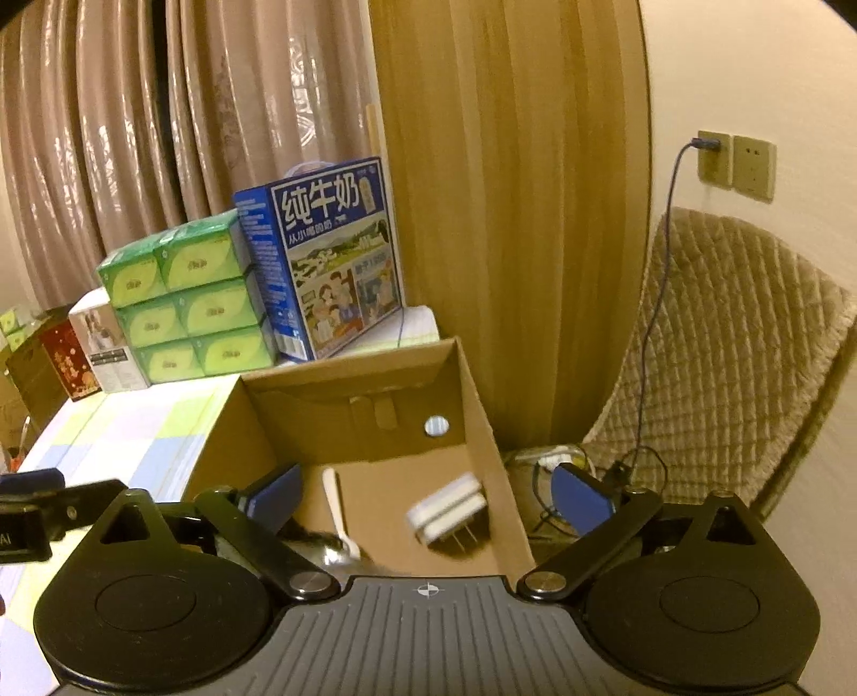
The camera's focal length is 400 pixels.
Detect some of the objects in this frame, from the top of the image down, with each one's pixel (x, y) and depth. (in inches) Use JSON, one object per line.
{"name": "brown curtain", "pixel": [517, 131], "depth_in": 22.5}
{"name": "beige wall socket", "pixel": [715, 168], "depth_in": 17.8}
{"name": "blue milk carton box", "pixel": [321, 242], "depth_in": 21.0}
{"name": "green tissue box", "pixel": [213, 249], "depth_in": 18.9}
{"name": "green tissue box", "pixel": [130, 274], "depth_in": 18.9}
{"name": "green tissue box", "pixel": [230, 304], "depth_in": 21.0}
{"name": "green tissue box", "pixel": [152, 322], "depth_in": 21.0}
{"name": "quilted beige mat", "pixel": [748, 334], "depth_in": 16.3}
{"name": "green tissue box", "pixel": [252, 348], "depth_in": 22.8}
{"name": "green tissue box", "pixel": [174, 361], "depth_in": 22.8}
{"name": "brown cardboard box", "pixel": [396, 427], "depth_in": 15.5}
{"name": "white plastic spoon", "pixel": [329, 476], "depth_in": 15.5}

